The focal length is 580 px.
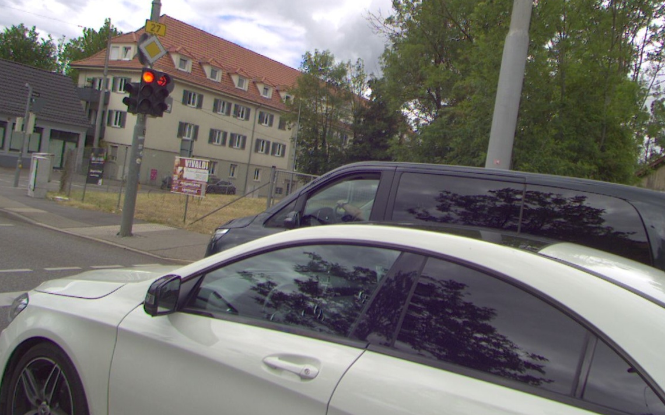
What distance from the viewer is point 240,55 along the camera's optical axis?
62.6 m

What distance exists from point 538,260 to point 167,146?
52169mm

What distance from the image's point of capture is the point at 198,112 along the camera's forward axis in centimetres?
5393

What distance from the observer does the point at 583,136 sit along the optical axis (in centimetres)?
1223

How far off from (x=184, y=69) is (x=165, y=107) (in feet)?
143

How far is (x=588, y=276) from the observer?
183 centimetres

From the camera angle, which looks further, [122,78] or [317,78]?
[122,78]

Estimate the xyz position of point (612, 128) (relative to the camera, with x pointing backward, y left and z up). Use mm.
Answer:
(-12008, -6007, 1625)

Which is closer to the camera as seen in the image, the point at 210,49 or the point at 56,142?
the point at 56,142

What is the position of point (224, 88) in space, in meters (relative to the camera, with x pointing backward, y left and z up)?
(-56.13, 10.37, 11.11)

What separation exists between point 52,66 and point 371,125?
30.7 metres

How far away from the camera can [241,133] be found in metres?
59.1

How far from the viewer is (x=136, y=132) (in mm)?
49342

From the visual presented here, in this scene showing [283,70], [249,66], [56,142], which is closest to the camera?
[56,142]

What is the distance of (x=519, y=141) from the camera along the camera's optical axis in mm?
10395

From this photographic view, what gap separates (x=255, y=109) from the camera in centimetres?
6043

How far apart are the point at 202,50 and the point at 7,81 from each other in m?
19.5

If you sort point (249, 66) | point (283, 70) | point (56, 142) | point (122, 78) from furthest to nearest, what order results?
point (283, 70) > point (249, 66) > point (122, 78) > point (56, 142)

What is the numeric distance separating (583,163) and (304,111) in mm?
32288

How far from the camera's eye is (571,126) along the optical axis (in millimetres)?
11785

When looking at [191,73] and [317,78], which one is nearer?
[317,78]

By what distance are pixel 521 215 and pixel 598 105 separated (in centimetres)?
833

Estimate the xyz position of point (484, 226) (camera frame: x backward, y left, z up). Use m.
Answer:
(-2.29, -0.61, -0.07)
